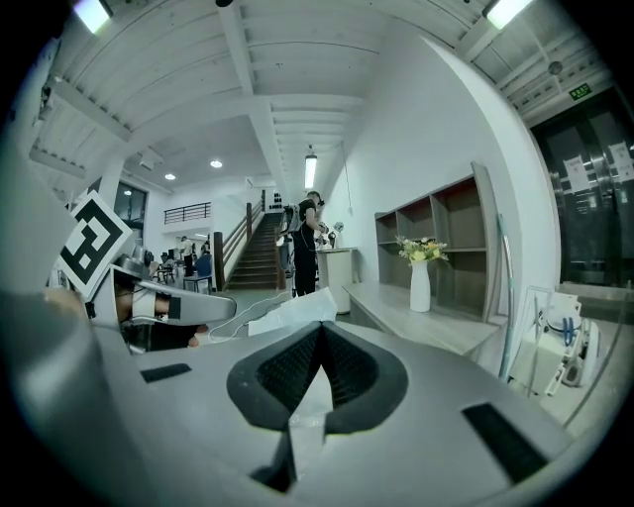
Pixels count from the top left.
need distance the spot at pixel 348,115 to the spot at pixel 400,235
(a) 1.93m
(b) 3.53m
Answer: (a)
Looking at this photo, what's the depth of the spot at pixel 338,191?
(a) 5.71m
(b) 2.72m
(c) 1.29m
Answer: (b)
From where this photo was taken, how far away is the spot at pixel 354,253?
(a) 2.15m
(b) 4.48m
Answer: (a)
